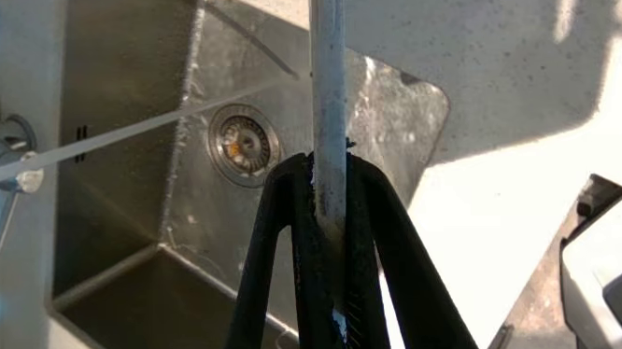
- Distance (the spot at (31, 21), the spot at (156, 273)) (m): 0.497
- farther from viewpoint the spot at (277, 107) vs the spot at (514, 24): spot at (277, 107)
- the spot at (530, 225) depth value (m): 0.426
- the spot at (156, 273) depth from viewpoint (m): 1.016
